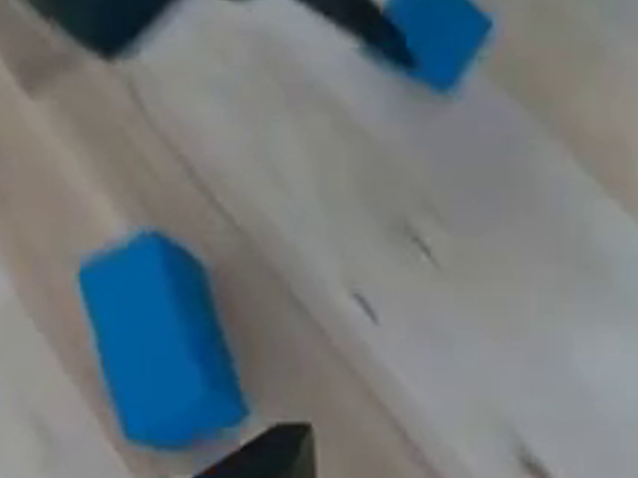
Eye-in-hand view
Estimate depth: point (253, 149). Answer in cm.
Around 34.8 centimeters.

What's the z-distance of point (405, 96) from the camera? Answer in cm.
Around 33.4 centimeters.

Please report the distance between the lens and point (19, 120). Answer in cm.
Around 38.9 centimeters.

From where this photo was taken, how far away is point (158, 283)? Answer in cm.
Around 30.5 centimeters.

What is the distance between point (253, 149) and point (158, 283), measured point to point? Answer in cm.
Around 6.8 centimeters.

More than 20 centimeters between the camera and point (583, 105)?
Yes.

